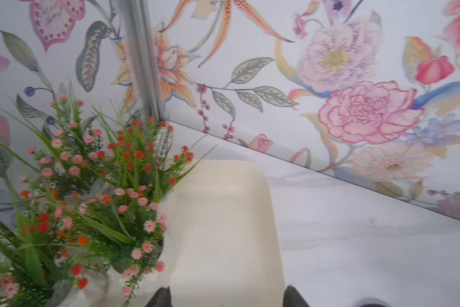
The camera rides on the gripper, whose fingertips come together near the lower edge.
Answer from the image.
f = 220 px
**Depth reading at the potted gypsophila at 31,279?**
From the viewpoint of this photo, the potted gypsophila at 31,279 is 219 millimeters away.

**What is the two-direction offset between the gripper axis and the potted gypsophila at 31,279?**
In the end effector's frame, pointing the fingers straight at the potted gypsophila at 31,279 calls for a shift of 196 millimeters to the left and 97 millimeters down.

